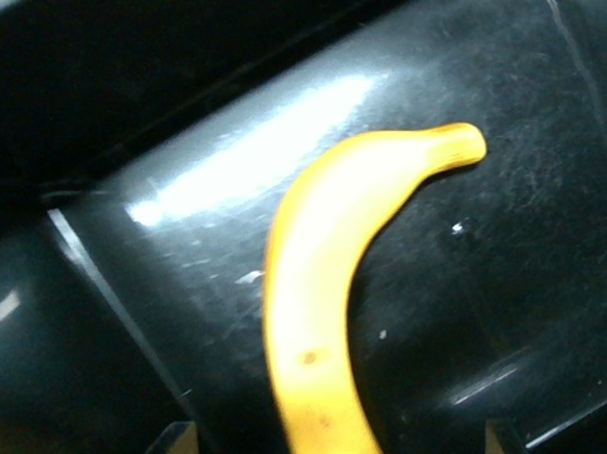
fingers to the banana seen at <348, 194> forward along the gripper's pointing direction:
3 centimeters.
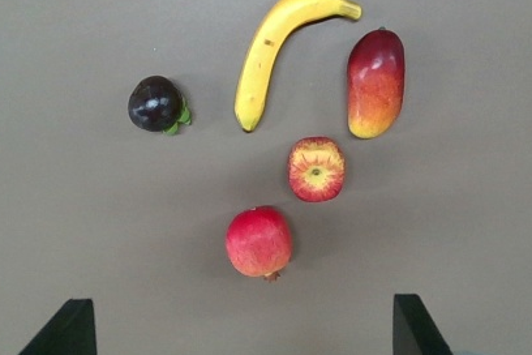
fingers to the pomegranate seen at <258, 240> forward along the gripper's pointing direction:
38 centimeters.
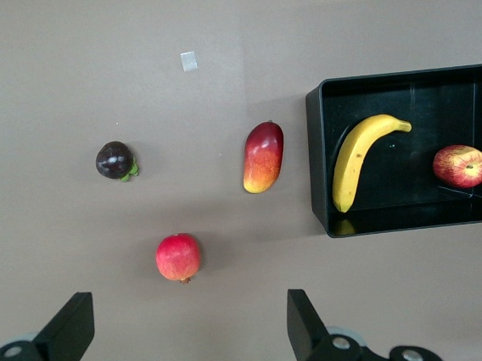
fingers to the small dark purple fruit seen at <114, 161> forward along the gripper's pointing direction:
36 centimeters.
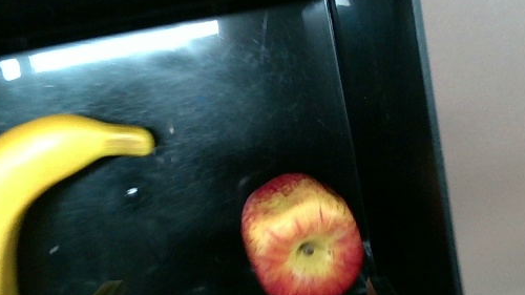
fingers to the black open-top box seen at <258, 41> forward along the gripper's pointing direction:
11 centimeters.
